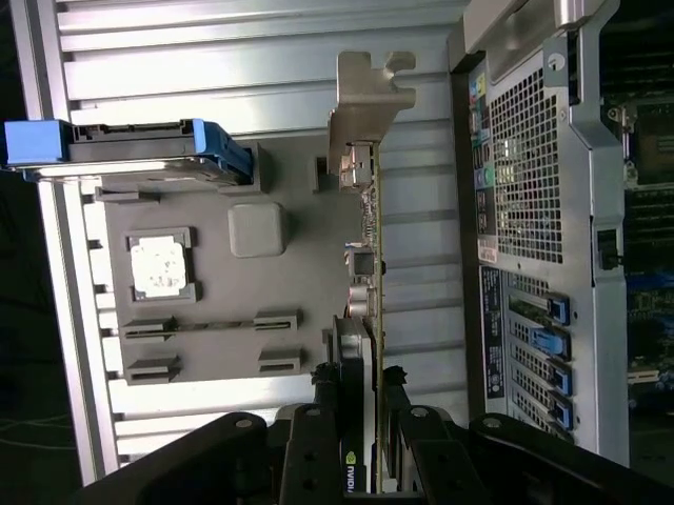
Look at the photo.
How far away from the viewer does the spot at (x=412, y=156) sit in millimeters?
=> 360 mm.
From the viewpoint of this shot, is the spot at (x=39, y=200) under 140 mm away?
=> No
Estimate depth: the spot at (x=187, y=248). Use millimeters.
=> I'd estimate 350 mm.
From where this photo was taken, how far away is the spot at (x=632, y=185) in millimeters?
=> About 347 mm.
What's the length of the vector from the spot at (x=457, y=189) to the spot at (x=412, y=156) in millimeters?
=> Roughly 49 mm.
